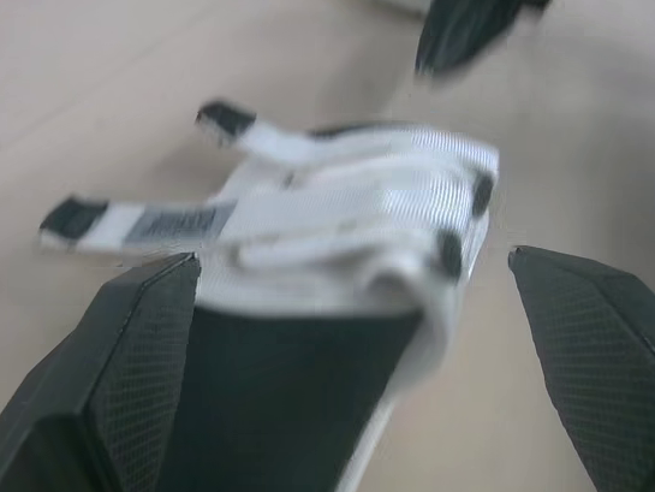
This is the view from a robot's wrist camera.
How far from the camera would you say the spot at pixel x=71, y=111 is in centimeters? 25.7cm
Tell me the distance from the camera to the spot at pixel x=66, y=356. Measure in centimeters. 6.1cm
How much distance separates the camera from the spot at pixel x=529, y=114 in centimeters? 31.9cm
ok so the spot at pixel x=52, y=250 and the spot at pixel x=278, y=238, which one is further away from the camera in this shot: the spot at pixel x=52, y=250
